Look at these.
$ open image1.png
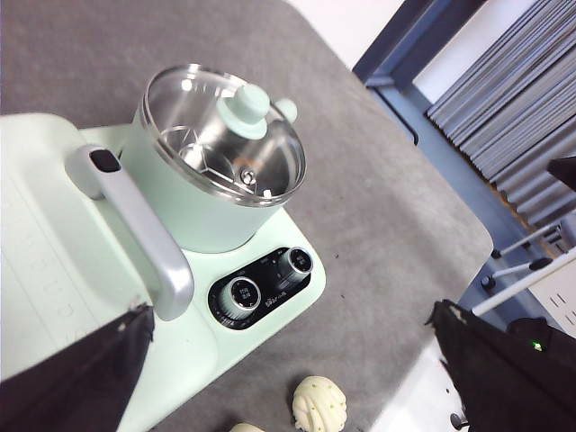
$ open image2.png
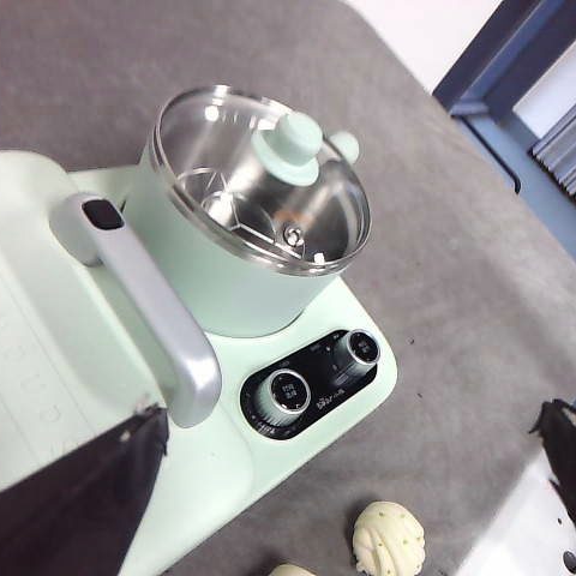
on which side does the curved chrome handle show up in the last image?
left
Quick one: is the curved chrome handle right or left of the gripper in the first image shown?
left
